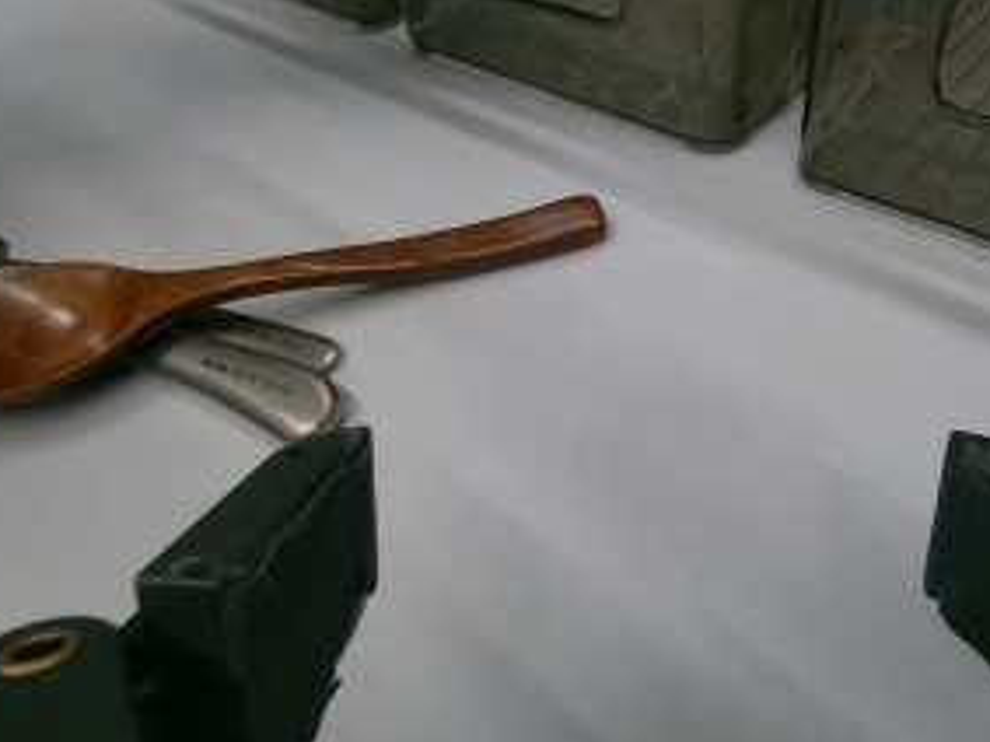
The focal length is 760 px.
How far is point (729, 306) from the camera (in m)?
0.183
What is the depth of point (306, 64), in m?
0.298
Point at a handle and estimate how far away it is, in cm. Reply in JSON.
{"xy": [285, 397], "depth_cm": 17.5}
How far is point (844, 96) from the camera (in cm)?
18.6
